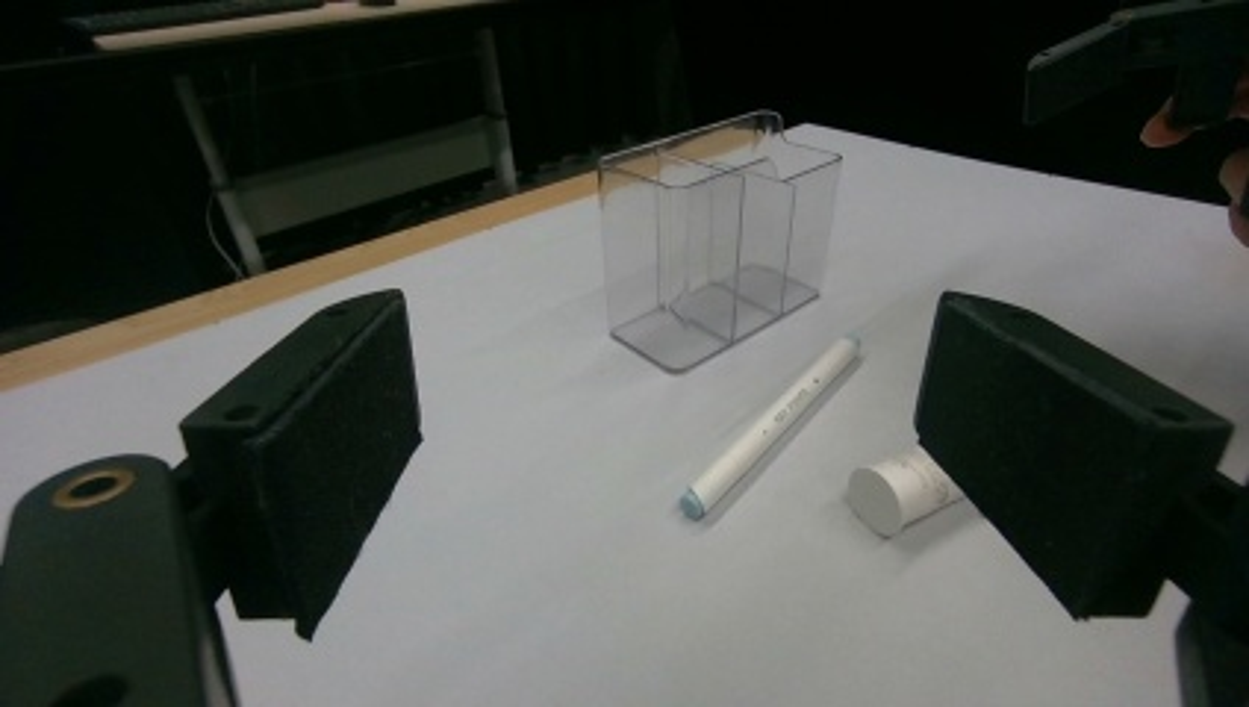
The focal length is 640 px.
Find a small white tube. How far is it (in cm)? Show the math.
Position in the image: (902, 490)
Opposite edges: (884, 460), (917, 520)
Apparent span = sqrt((917 - 884)**2 + (520 - 460)**2) = 68 px
True span ~ 2.4 cm
Distance from the camera = focal length * true span / apparent span = 640 * 2.4 / 68 = 22.6 cm
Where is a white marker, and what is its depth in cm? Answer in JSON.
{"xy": [740, 458], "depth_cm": 26.9}
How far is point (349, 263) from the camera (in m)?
0.512
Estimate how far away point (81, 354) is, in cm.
41.8
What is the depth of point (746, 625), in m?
0.217
